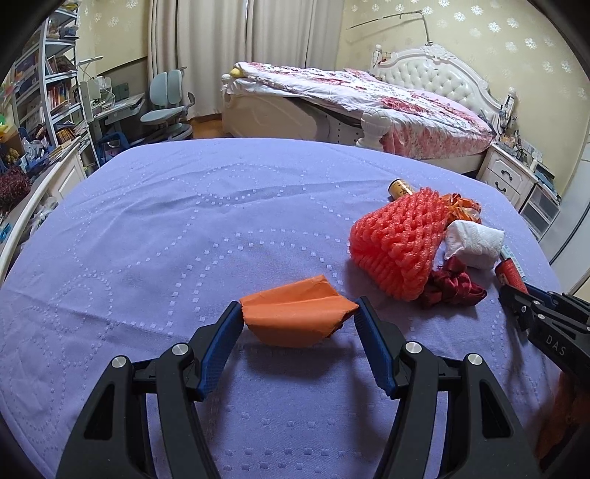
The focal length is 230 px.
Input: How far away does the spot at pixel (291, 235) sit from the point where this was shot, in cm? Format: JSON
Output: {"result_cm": 18.1}
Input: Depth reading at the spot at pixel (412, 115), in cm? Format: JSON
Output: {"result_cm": 74.5}
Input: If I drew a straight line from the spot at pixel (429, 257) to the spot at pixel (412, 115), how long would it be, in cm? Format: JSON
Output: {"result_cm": 94.5}
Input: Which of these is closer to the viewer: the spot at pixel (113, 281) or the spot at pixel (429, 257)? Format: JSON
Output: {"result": "spot at pixel (429, 257)"}
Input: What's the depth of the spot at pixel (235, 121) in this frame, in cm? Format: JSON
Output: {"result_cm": 173.0}
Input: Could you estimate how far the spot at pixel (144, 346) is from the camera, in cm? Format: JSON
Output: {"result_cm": 10.6}
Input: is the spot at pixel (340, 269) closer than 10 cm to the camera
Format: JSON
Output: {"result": false}
